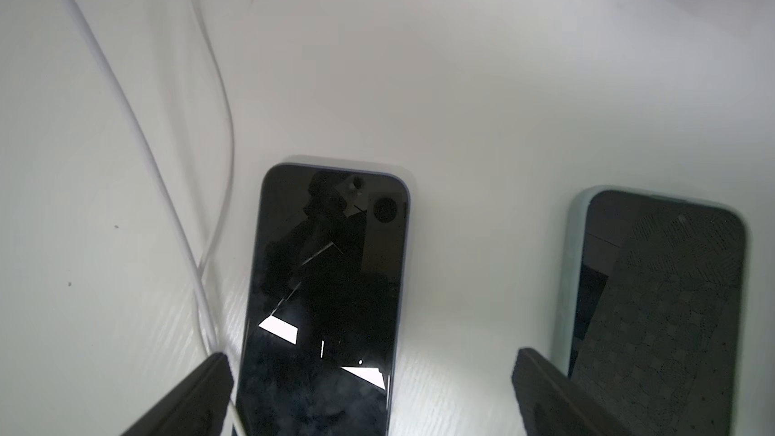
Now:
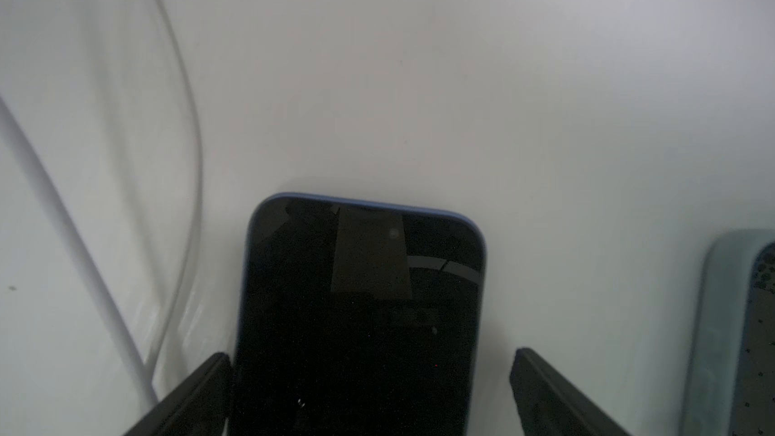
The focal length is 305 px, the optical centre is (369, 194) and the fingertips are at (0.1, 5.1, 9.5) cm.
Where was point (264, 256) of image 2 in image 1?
[270, 219]
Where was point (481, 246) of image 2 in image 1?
[407, 195]
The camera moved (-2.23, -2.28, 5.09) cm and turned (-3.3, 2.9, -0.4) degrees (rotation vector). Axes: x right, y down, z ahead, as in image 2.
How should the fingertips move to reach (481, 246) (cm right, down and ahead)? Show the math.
In image 1: (407, 195)
Lens distortion: small
With the camera's turn undone = (407, 195) rotated by (3.3, -2.9, 0.4) degrees = (392, 178)
Shift in x = 392 − 481 = -89 px
Pixels from centre = 392 − 369 = 23 px
Depth = (focal length × move right − pixels from centre × move ahead) / shift = (305 × (-2.23) − 23 × 5.09) / (-89) = (-680.15 − 117.07) / (-89) = -797.22 / (-89) = 9.0 cm
Right of the camera = (x − centre x) × depth / focal length = (481 − 369) × 9.0 / 305 = 3.3 cm
Down from the camera = (y − centre y) × depth / focal length = (246 − 194) × 9.0 / 305 = 1.5 cm
Offset = (right, down, depth) − fingertips = (3.3, 1.5, 9.0) − (0.1, 5.1, 9.5) = (3.2, -3.6, -0.5) cm
Would the fingertips close on that exact spot? no
